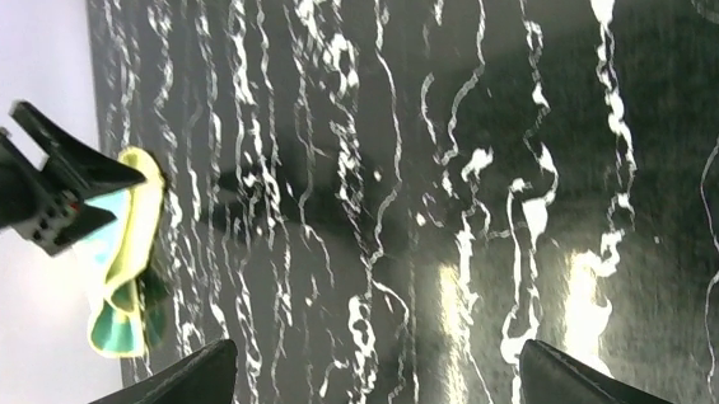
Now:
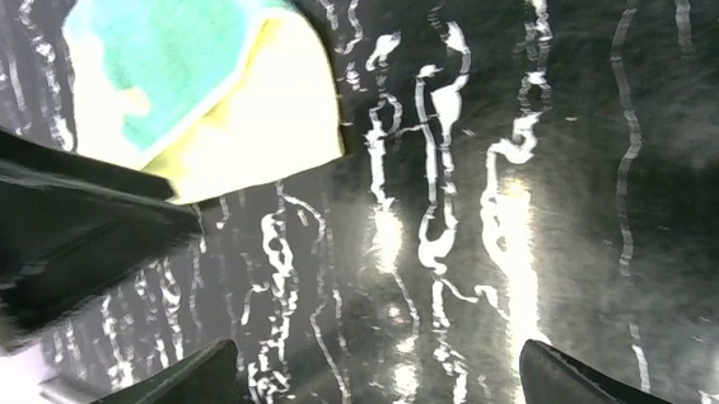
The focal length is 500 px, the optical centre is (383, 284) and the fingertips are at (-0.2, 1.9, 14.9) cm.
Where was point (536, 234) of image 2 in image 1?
[619, 342]
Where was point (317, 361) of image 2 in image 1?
out of view
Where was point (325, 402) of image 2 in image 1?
out of view
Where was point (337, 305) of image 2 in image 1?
[416, 389]
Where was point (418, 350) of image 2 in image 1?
out of view
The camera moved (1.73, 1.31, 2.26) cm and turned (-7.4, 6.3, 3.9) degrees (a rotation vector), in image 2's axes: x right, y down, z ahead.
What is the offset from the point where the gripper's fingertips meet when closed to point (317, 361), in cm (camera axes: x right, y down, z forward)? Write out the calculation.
In image 1: out of view, so can't triangulate
Depth by eye ≈ 35.1 cm
Right of the camera = (x - centre x) * depth / focal length = (317 - 383) * 35.1 / 500 = -4.6 cm
Down from the camera = (y - centre y) * depth / focal length = (361 - 284) * 35.1 / 500 = 5.4 cm
Offset = (right, down, depth) - fingertips = (-4.6, 5.4, 35.1) - (-0.2, 1.9, 14.9) = (-4.4, 3.5, 20.2) cm
Between the fingers? no
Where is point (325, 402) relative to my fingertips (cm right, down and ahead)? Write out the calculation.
In image 1: out of view, so can't triangulate
Depth by eye ≈ 35.7 cm
Right of the camera = (x - centre x) * depth / focal length = (325 - 383) * 35.7 / 500 = -4.1 cm
Down from the camera = (y - centre y) * depth / focal length = (402 - 284) * 35.7 / 500 = 8.4 cm
Offset = (right, down, depth) - fingertips = (-4.1, 8.4, 35.7) - (-0.2, 1.9, 14.9) = (-3.9, 6.5, 20.8) cm
Between the fingers? no
